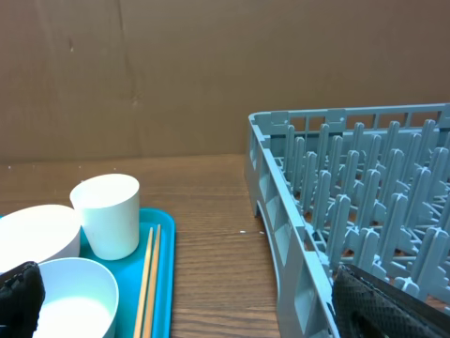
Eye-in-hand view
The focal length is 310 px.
> Relative to my fingertips, how far to the side is the teal tray @ column 126, row 268, in cm?
left by 7.2 cm
> Tell me how much farther the gripper must advance to line up with the teal tray @ column 126, row 268. Use cm.
20.1 cm
